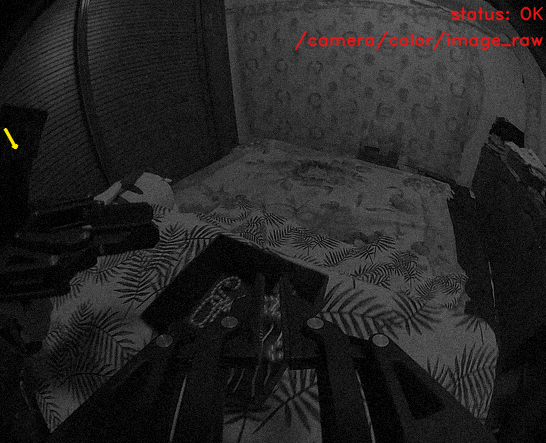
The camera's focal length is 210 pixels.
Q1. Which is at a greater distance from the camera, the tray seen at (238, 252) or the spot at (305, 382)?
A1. The tray seen at (238, 252).

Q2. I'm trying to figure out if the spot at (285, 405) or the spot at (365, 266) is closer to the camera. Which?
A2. The spot at (285, 405).

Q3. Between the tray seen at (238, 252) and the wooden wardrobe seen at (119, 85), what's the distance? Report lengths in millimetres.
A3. ~943 mm.

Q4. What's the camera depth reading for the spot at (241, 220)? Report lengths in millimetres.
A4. ~733 mm.

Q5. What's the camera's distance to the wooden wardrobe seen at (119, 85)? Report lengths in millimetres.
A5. ~549 mm.

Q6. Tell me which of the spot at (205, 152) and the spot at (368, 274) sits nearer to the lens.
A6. The spot at (368, 274).

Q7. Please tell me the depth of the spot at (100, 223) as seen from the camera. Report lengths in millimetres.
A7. ~103 mm.

